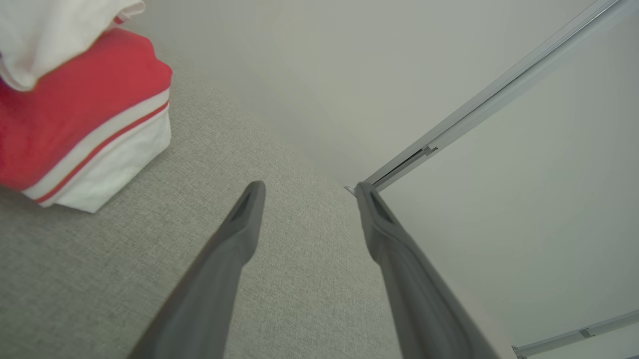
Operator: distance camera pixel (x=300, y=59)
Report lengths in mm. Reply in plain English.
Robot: Roughly 601 millimetres.
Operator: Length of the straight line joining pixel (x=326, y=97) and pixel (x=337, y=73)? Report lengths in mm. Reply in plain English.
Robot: approx 65 millimetres
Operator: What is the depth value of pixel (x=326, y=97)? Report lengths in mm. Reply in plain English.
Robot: Its depth is about 639 millimetres.
